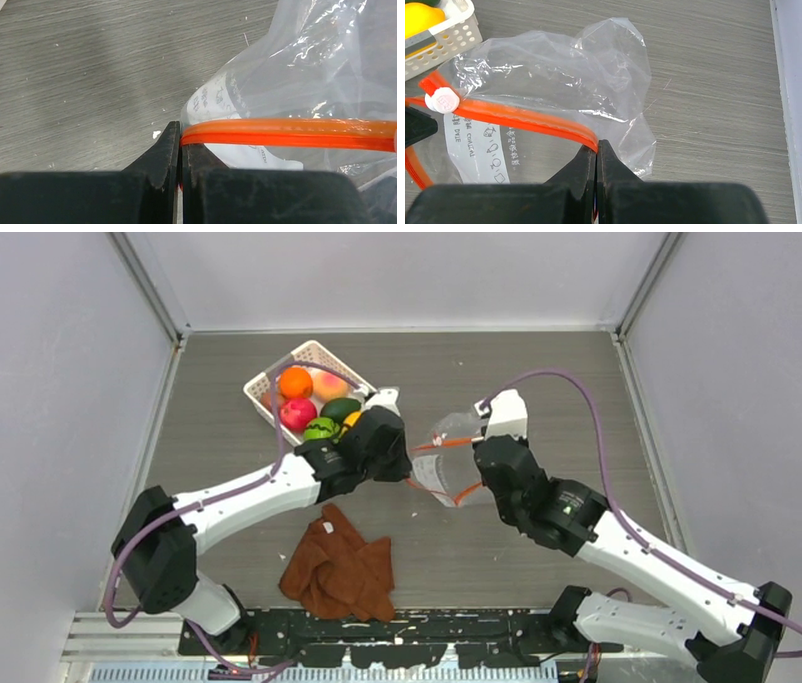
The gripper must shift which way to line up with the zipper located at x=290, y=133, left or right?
right
